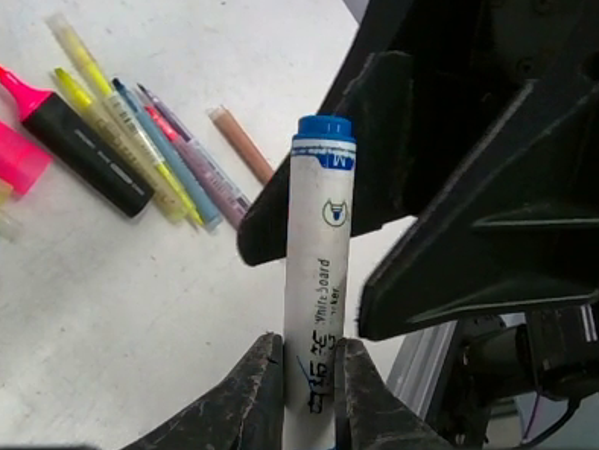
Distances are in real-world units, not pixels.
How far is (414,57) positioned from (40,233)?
0.21 metres

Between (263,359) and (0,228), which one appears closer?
(263,359)

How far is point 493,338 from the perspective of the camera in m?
0.52

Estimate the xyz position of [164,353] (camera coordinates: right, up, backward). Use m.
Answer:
(-0.074, -0.071, -0.328)

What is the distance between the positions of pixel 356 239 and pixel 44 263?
0.26 m

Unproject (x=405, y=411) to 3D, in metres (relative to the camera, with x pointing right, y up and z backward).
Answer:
(0.017, -0.030, -0.093)

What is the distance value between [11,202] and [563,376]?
0.40 m

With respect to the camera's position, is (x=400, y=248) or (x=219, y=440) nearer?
(x=219, y=440)

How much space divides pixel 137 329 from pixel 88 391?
0.04 m

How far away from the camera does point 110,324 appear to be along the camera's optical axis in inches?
12.30

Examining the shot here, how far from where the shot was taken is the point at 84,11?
1.267 feet

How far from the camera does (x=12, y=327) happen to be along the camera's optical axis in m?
0.28

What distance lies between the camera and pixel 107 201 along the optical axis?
34.2cm

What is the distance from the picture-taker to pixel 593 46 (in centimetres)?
13.4

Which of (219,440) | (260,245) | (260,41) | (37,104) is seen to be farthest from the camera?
(260,41)

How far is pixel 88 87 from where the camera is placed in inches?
14.37

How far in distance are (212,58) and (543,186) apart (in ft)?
1.17

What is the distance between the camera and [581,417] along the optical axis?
2.309ft

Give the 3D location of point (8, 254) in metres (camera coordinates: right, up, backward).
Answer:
(-0.138, -0.015, -0.290)

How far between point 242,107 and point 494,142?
34.6 centimetres

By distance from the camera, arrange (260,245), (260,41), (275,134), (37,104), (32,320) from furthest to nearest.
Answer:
(260,41) → (275,134) → (37,104) → (32,320) → (260,245)

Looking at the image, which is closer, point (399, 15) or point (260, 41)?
point (399, 15)

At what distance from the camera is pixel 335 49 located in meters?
0.60
